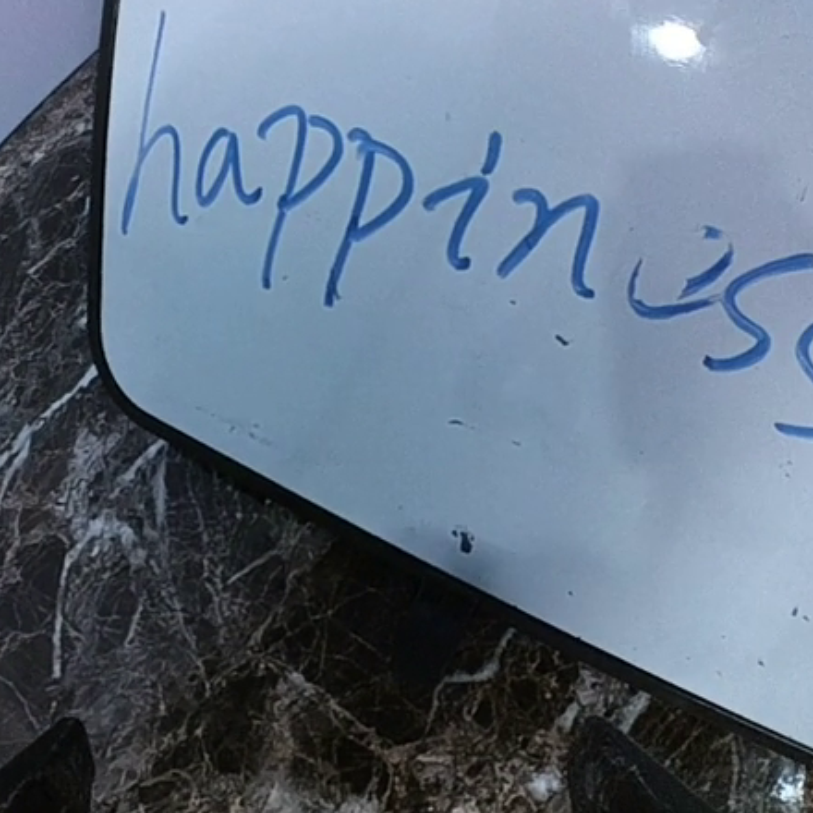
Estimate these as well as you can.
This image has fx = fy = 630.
Say how the jaws should travel, in their own frame, to arrive at the whiteboard seen at [549, 283].
Answer: Right: 1.5 in, up: 2.6 in, forward: 1.8 in.
